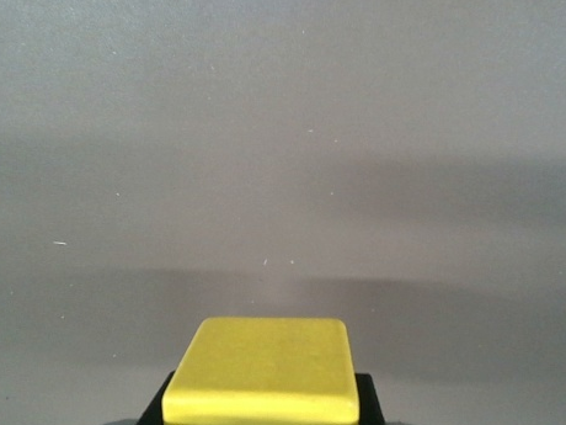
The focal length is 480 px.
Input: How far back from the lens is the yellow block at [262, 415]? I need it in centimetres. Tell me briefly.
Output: 12.0cm, roughly.
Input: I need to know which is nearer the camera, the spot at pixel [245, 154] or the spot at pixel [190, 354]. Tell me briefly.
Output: The spot at pixel [190, 354], by the look of it.
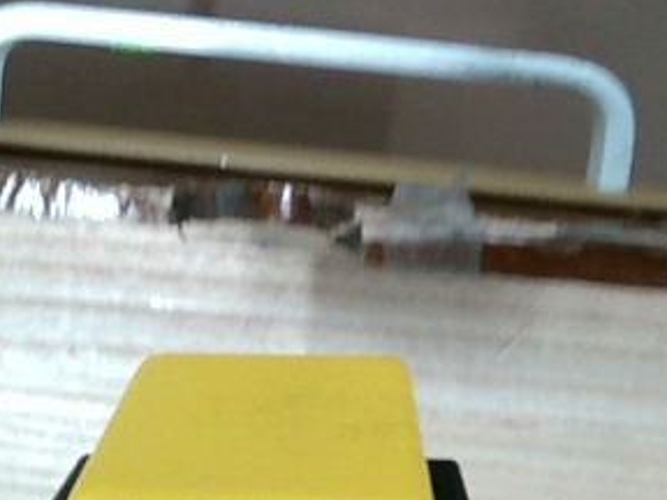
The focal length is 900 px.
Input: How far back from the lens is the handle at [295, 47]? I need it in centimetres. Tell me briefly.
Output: 21.6cm, roughly.
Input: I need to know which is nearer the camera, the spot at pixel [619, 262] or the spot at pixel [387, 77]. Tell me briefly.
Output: The spot at pixel [619, 262], by the look of it.
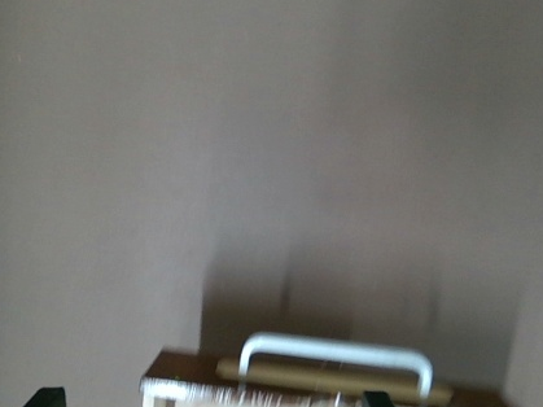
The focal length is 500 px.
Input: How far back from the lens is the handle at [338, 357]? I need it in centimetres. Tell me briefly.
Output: 48.0cm, roughly.
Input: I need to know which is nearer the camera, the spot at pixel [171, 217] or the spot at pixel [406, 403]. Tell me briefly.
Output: The spot at pixel [406, 403], by the look of it.
